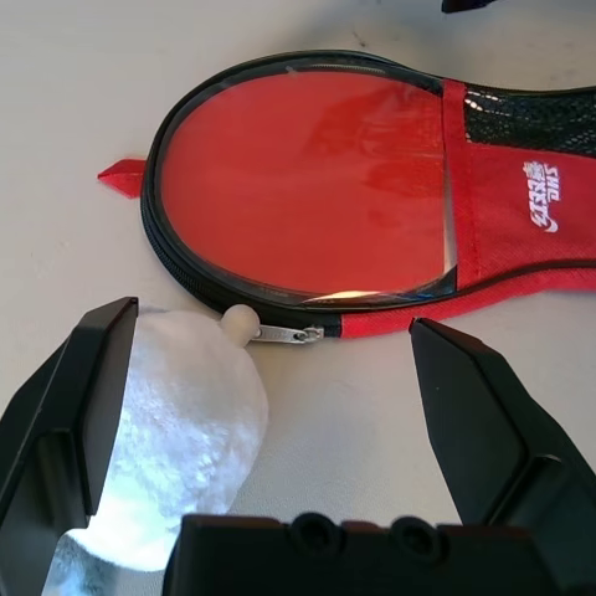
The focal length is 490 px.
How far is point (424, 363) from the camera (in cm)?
11.9
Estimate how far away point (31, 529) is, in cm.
7.4
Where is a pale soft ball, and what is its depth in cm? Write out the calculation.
Location: (193, 416)
Edges: (141, 569), (217, 323)
Span in the image = √((217 - 141)² + (569 - 323)²) = 257 px
True span ≈ 8.4 cm
Depth = focal length × true span / span in the image = 490 × 8.4 / 257 = 16.0 cm
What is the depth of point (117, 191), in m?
0.271
